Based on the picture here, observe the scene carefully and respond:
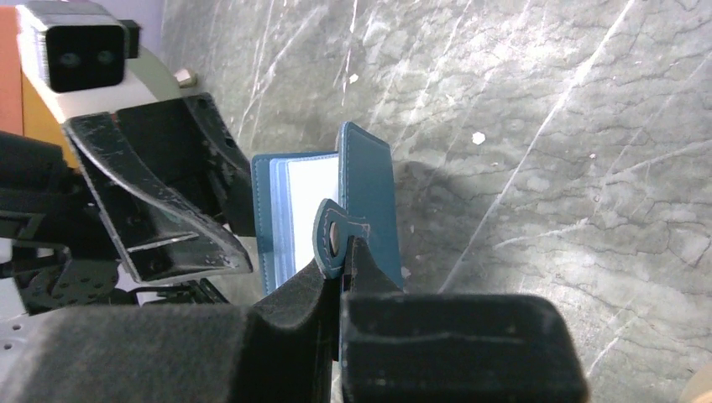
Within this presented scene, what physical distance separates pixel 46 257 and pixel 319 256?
0.928ft

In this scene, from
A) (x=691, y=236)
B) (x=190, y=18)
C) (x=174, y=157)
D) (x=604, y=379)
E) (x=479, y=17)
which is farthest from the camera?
(x=190, y=18)

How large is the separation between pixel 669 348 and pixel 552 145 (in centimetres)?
9.2

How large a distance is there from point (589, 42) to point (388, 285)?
0.144 metres

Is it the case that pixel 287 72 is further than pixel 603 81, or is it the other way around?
pixel 287 72

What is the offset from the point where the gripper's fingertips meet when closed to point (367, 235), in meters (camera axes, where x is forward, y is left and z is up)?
(0.013, -0.008, 0.003)

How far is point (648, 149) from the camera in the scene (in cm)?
14.2

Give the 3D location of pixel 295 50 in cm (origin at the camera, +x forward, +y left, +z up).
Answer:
(31.9, 5.9, 13.1)

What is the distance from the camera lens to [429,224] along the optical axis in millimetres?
219

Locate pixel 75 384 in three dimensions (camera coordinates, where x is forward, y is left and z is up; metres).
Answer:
(0.029, 0.023, -0.015)

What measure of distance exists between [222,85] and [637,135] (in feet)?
1.355

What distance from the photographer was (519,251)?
0.590 feet

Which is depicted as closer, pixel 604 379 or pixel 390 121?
pixel 604 379

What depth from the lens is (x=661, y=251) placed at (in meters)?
0.140

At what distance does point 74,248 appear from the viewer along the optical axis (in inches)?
10.72

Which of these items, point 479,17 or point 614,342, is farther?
point 479,17

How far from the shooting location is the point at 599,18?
0.153m

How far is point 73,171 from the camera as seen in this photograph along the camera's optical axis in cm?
25.7

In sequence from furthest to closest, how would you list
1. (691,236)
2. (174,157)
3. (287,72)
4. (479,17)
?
(287,72) → (174,157) → (479,17) → (691,236)

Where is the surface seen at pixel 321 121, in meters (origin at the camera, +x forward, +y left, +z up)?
(0.294, 0.033, 0.063)

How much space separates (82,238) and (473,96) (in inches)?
11.68

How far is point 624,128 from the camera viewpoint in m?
0.148

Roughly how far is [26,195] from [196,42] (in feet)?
1.085

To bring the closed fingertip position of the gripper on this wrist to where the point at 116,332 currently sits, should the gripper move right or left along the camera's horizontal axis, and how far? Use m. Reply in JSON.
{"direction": "left", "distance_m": 0.016}

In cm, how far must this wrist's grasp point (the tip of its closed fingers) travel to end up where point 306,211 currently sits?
4.8

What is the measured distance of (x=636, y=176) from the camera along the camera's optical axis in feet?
0.476

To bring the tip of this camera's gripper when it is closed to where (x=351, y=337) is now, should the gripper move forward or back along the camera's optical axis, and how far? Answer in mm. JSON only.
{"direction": "back", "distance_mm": 117}
